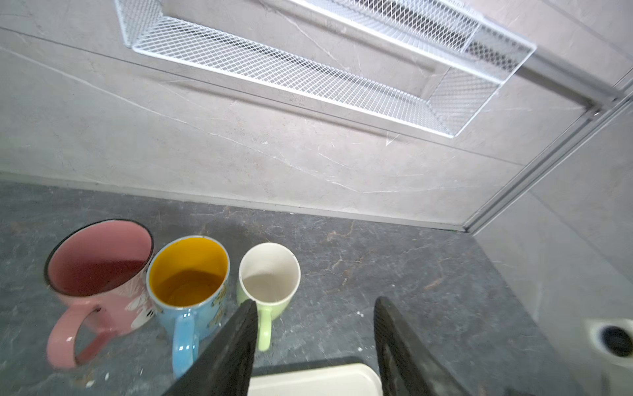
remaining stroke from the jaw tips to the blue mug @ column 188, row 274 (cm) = 17.6
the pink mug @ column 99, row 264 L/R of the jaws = left
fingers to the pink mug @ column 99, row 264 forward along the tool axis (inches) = 5.6
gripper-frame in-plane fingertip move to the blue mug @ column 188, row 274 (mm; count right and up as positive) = (-184, -162)
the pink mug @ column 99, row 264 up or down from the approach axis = down
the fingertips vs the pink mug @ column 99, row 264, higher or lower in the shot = lower
